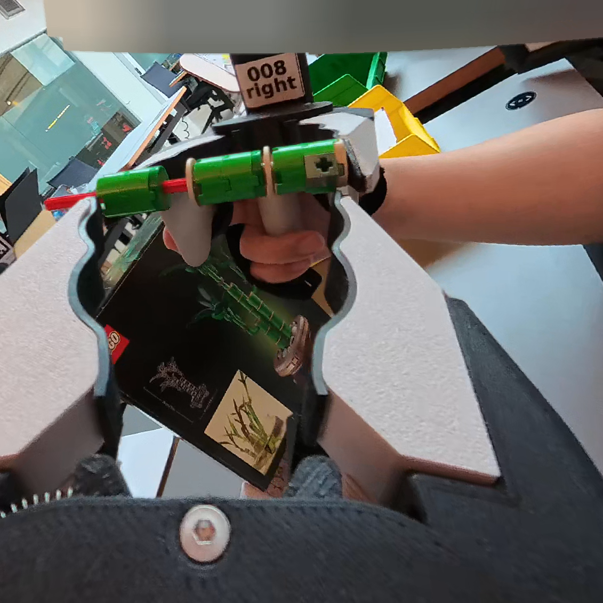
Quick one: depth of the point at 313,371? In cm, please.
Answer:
7.9 cm
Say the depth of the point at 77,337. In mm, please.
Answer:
76 mm
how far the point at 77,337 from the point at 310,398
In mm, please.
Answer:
44 mm
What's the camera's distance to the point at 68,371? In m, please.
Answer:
0.071 m
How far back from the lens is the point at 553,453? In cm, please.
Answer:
7.4 cm
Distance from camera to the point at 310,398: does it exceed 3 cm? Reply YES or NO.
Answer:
YES
